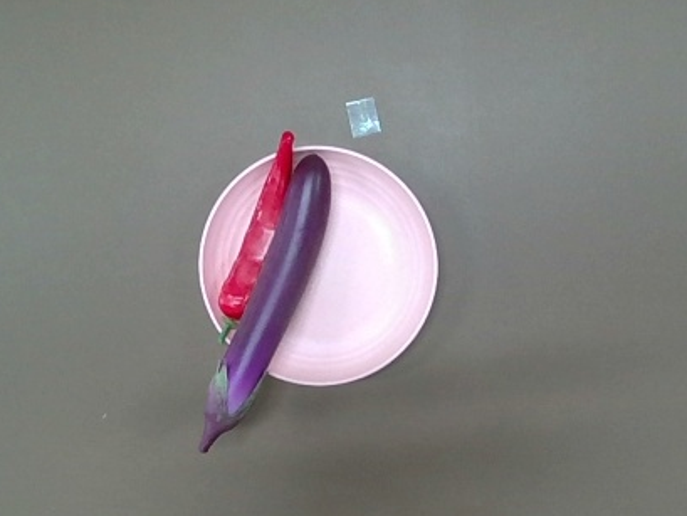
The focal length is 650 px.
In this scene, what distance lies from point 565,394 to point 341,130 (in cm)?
29.5

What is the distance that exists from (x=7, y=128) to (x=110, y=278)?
15.5 cm

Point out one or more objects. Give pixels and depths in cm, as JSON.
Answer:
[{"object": "pink plate", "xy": [373, 274], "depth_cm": 54.9}, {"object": "purple eggplant", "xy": [277, 283], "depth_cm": 51.0}, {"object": "small square tag", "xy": [361, 116], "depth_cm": 55.4}]

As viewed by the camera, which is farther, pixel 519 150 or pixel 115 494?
pixel 115 494

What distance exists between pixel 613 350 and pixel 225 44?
41.8 cm

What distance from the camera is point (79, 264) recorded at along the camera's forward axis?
578mm

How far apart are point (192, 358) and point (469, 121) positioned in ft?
1.027

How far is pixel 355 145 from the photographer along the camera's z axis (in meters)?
0.555

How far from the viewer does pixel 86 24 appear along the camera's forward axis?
0.569m

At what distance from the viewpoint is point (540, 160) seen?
542 millimetres

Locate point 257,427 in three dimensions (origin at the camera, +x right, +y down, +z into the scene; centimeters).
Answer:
(-7.5, 15.0, 57.1)

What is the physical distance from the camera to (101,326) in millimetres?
579

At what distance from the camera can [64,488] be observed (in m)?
0.587

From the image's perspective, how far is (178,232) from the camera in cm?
57.0

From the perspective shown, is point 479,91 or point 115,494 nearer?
point 479,91

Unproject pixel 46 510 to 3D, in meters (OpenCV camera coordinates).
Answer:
(-0.272, 0.231, 0.590)

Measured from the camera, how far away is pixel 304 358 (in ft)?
1.809
